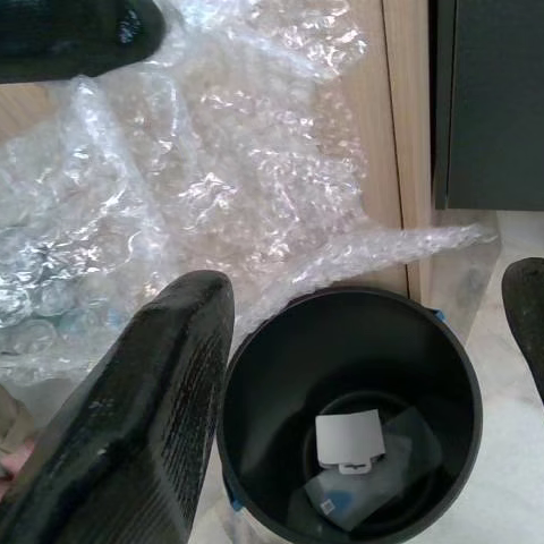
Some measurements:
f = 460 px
The white paper scrap is approximately 10.2 cm in width.
The photo places the white paper scrap at a depth of 69.3 cm.
Seen from the camera, the bin lies at a depth of 48.6 cm.
